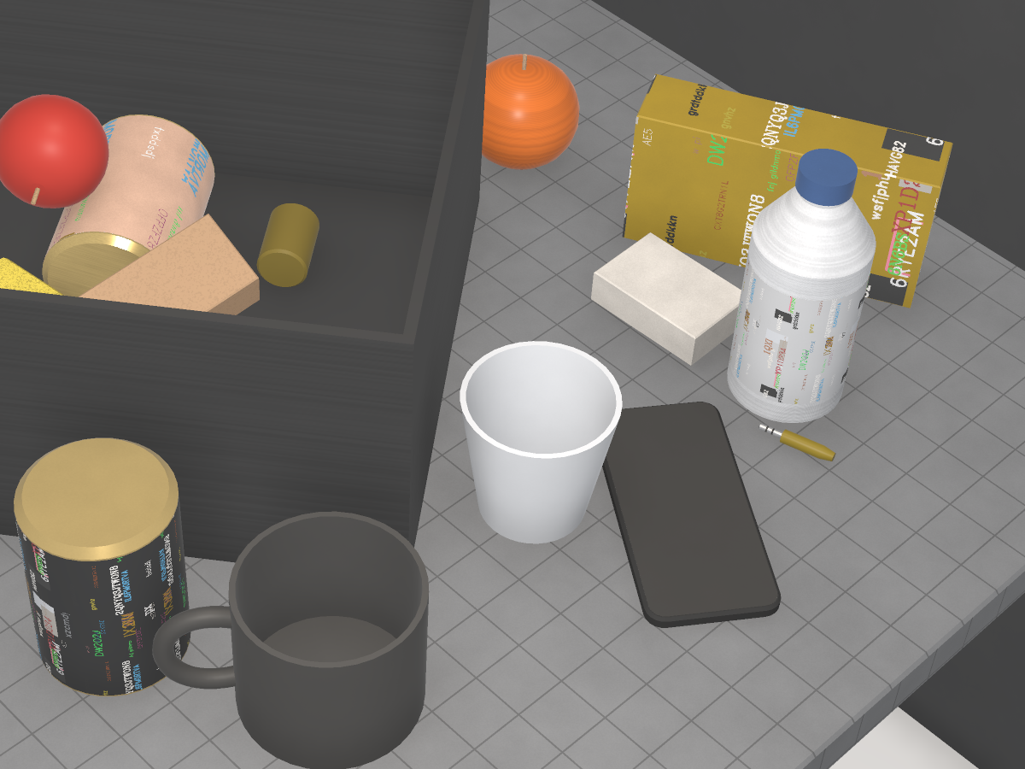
<question>what is distance of the plug seen at 800,443 to the camera</question>
<answer>115.8 cm.</answer>
<question>What's the distance to the box seen at 668,297 from the camera position?</question>
<answer>121.0 cm.</answer>
<question>What distance is the bottle seen at 802,294 from the camera at?</question>
<answer>111.0 cm.</answer>
<question>I need the actual distance from the bottle seen at 802,294 to the box seen at 668,297, not the on-screen one.</question>
<answer>11.8 cm.</answer>
<question>Is the surface at 593,267 in front of the surface at 434,361, as seen from the camera? (Y/N)</question>
<answer>N.</answer>
